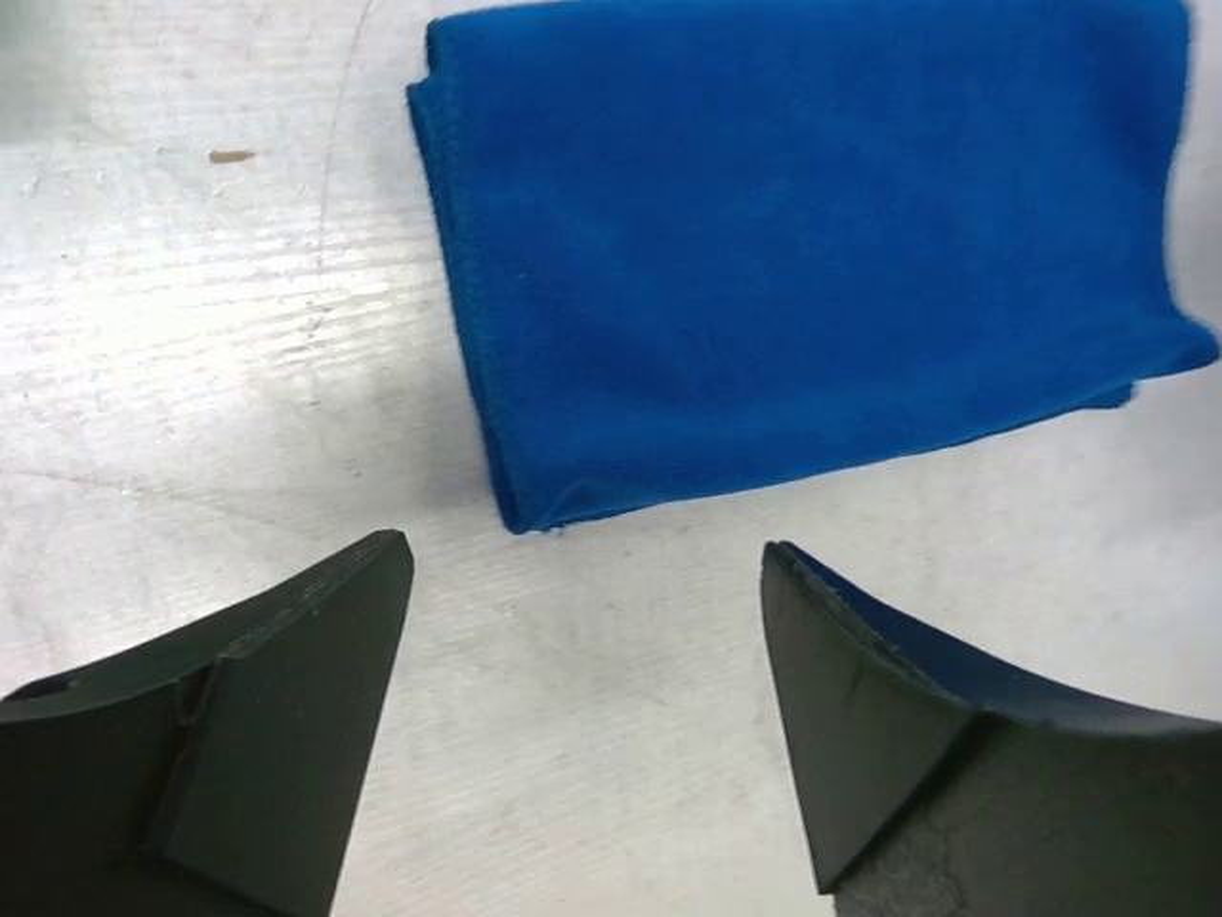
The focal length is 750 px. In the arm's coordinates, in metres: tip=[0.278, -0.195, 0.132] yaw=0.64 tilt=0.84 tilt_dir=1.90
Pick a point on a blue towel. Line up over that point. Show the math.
Blue towel: at (766, 239)
Spot straight below the gripper: (490, 486)
Error right in the image ≈ 0.098 m
Error up in the image ≈ 0.087 m
Image right, in the arm's axes = (cos(yaw), sin(yaw)) = (cos(0.64), sin(0.64)) = (0.802, 0.597)
Image up, in the arm's axes = (-sin(yaw), cos(yaw)) = (-0.597, 0.802)
Move = error right · image right + error up · image up = 0.098 · (0.802, 0.597) + 0.087 · (-0.597, 0.802) = (0.027, 0.128) m
Goal = tip + move = (0.278, -0.195) + (0.027, 0.128) = (0.305, -0.067) m
Length of the move = √(0.027² + 0.128²) = 0.131 m
Lined up before the move (within 0.02 m)? 0.131 ≥ 0.02, so no
